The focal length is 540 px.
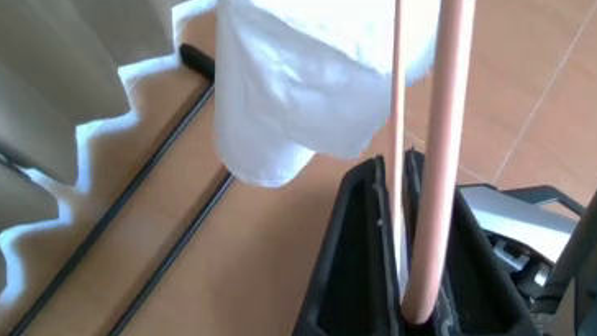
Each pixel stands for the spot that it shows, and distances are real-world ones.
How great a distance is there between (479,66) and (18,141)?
0.998 metres

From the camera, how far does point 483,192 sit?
3.095ft

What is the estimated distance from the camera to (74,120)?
1.172m

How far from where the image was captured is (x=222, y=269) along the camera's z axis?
115.0cm

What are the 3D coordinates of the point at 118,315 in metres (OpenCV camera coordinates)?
(-0.366, 0.304, 1.122)

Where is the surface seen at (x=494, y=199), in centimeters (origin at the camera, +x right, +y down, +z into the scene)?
(35.9, 5.6, 94.7)

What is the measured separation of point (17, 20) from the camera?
2.757 feet

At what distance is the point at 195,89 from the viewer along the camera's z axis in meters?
1.282

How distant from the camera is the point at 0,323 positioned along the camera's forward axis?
112.5cm

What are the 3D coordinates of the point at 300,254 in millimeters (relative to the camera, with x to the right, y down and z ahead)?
(7, 187, 1150)

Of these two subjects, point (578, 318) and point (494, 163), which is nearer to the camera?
point (578, 318)

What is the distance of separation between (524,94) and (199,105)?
2.527 feet

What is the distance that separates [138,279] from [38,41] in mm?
505

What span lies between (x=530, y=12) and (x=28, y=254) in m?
1.305

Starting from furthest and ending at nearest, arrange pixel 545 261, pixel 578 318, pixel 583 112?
pixel 583 112 > pixel 545 261 > pixel 578 318

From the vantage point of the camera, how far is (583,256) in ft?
1.104

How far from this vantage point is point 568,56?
4.225ft

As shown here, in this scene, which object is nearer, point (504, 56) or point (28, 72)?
point (28, 72)

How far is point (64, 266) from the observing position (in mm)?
1150

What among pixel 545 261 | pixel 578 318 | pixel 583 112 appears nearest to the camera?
pixel 578 318

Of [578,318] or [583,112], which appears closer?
[578,318]

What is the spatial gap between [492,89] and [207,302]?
2.699ft

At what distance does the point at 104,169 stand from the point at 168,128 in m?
0.164
